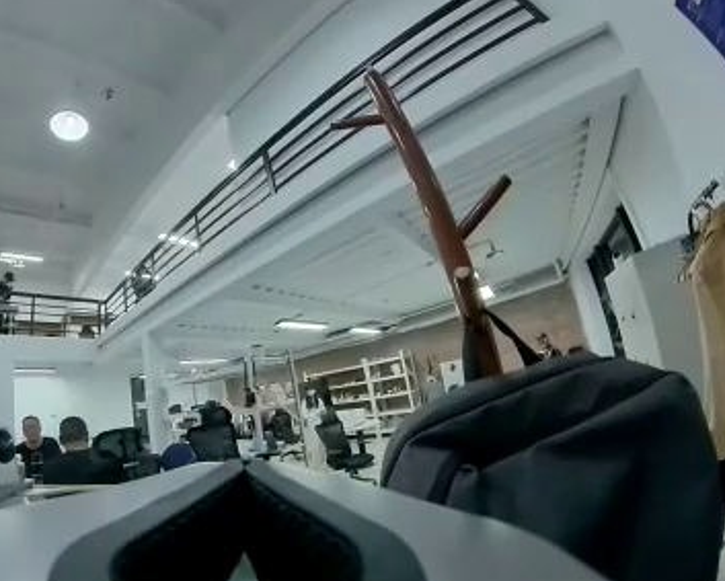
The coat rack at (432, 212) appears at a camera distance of 0.4m.
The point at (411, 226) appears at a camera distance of 3.2m.
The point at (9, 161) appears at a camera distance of 2.6m.
